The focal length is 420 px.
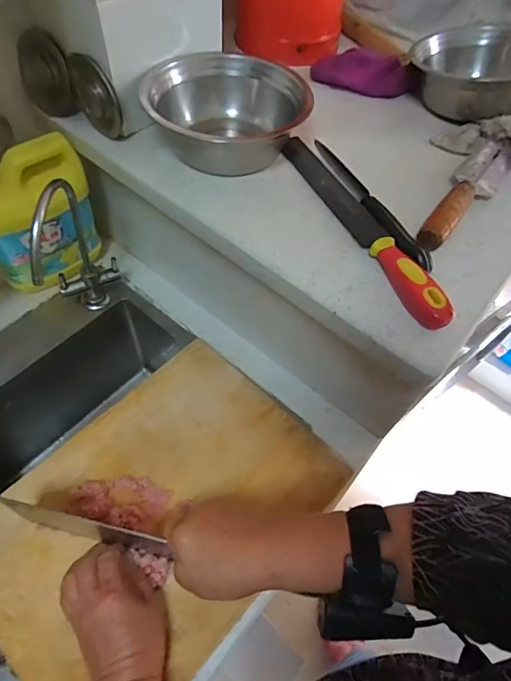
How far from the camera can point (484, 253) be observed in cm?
43.0

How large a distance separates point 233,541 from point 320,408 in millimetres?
262

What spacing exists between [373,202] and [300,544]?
0.334 metres

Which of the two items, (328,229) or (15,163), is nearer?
(328,229)

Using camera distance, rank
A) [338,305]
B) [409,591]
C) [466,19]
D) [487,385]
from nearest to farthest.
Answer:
[409,591]
[338,305]
[466,19]
[487,385]

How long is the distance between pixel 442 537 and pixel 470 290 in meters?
0.228

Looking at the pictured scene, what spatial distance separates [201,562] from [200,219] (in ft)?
1.026

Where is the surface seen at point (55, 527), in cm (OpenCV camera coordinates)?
(-21.4, 20.0, 45.3)

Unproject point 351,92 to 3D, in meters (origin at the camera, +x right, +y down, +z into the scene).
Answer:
(0.133, -0.342, 0.584)

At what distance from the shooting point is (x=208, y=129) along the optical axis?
20.27 inches

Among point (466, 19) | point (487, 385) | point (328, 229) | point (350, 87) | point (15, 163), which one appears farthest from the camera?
point (487, 385)

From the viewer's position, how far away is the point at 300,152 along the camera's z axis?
0.496m

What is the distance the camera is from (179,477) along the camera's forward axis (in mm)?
495

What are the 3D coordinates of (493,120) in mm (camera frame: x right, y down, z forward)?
(289, -268, 515)

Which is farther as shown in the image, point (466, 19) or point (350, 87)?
point (466, 19)

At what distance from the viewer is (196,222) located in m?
0.433

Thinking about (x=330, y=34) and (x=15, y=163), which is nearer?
(x=15, y=163)

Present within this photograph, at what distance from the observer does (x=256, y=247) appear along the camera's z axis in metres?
0.416

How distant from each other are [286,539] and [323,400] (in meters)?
0.265

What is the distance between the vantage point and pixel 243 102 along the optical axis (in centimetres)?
48.8

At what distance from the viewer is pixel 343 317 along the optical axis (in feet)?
1.236

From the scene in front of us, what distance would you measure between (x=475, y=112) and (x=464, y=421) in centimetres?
130.8

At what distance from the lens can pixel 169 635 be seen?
41.2 centimetres
